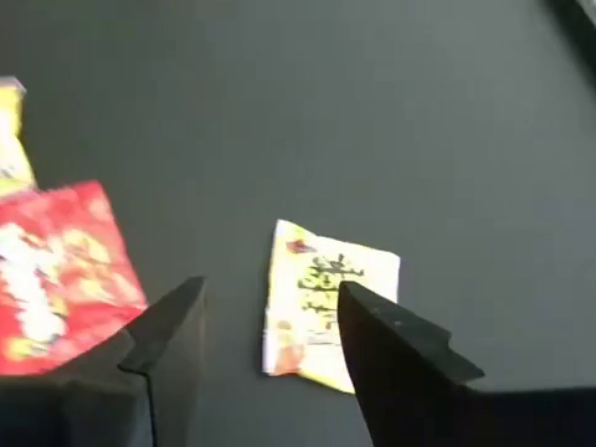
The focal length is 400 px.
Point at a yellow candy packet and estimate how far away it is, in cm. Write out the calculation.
Location: (317, 261)
Endpoints: (310, 377), (341, 242)
Apparent size = √((341 − 310)² + (377 − 242)²) = 139 px
Actual size ≈ 7.5 cm
Distance from the camera = focal length × actual size / apparent size = 400 × 7.5 / 139 = 21.6 cm
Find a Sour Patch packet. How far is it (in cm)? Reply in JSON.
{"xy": [52, 296], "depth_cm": 18.7}
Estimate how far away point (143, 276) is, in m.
0.204
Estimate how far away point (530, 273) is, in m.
0.260
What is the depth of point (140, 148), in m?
0.229
